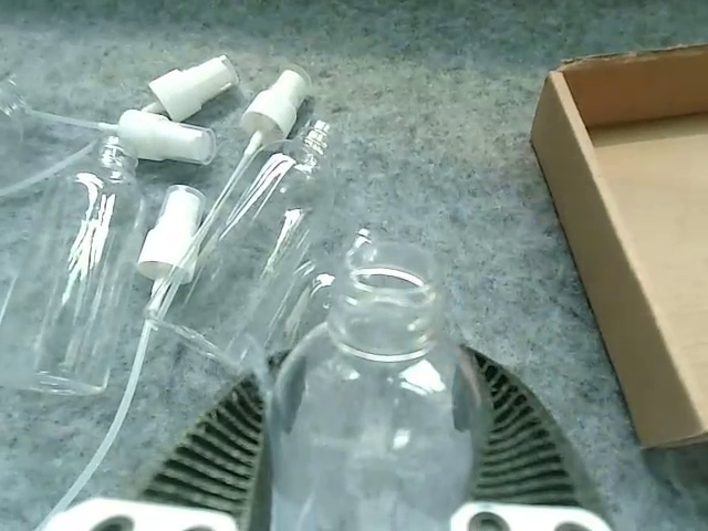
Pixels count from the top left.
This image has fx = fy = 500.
Depth-wise, of the spot at column 673, row 437 and the spot at column 216, row 71, the nearer is the spot at column 673, row 437.
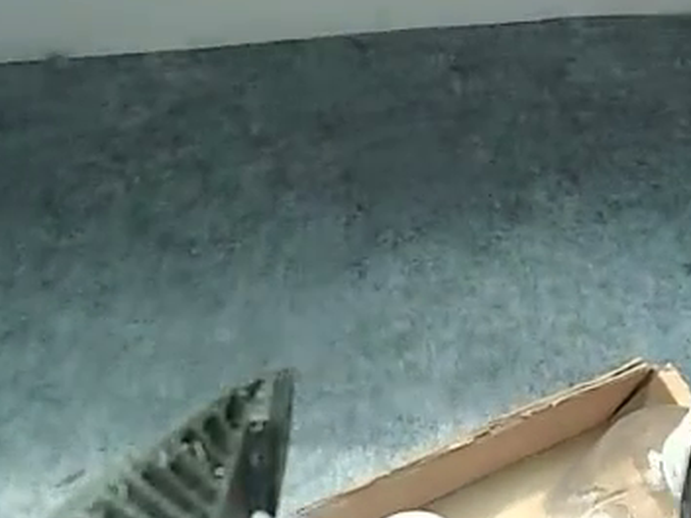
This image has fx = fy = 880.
Depth-wise, of the cardboard box seen at column 481, row 446 and the spot at column 344, row 48, the nearer is the cardboard box seen at column 481, row 446.
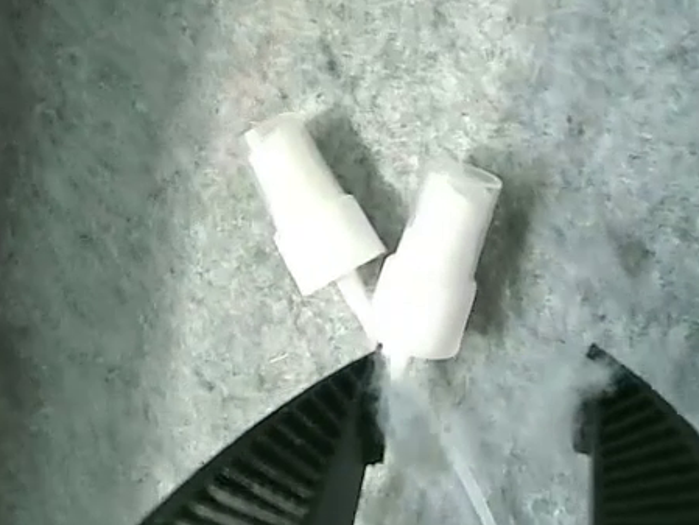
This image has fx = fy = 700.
Depth-wise, of the spot at column 310, row 67 and the spot at column 480, row 240, the nearer is the spot at column 480, row 240.
